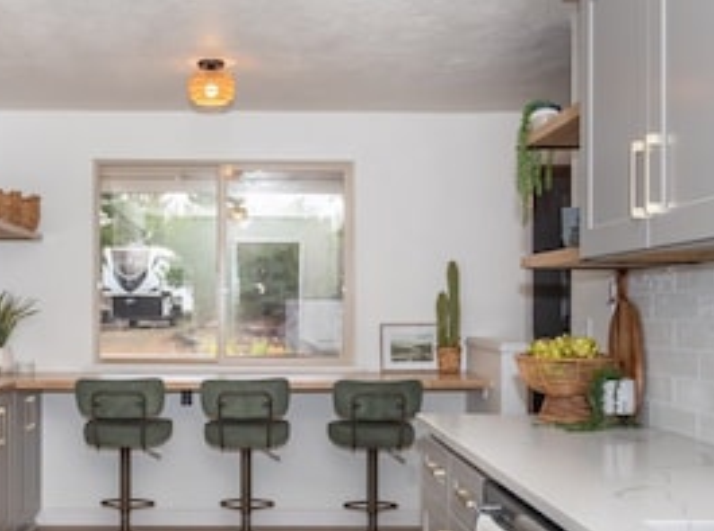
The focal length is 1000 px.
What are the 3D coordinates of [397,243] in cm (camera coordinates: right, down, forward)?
(22, -12, 613)

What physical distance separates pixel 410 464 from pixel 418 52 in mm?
2451

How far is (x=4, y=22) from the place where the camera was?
401 cm

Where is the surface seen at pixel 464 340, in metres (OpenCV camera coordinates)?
(0.63, 0.46, 6.13)

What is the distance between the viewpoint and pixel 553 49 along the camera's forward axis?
4736 mm

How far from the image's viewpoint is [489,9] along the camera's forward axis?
4.07 metres

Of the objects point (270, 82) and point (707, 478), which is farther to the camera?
point (270, 82)

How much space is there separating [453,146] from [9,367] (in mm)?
2979

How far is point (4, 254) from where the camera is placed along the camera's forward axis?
228 inches

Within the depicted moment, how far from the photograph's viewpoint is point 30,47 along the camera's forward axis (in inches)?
173

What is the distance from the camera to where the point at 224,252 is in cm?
605

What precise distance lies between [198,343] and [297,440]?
850 mm

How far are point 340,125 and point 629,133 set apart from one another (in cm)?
370

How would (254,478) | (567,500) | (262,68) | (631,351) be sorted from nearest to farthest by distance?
(567,500), (631,351), (262,68), (254,478)

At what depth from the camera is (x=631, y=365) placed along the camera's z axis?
10.9ft

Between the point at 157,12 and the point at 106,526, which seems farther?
the point at 106,526

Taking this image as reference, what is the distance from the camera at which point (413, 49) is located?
4652mm

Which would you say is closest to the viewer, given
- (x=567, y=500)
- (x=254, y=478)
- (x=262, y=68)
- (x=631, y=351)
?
(x=567, y=500)

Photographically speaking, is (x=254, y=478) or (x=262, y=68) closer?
(x=262, y=68)

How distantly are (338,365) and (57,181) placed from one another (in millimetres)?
2024

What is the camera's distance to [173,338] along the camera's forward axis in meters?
5.99

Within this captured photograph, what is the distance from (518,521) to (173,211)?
14.3ft

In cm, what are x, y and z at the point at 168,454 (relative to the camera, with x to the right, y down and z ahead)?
(-112, 112, 576)
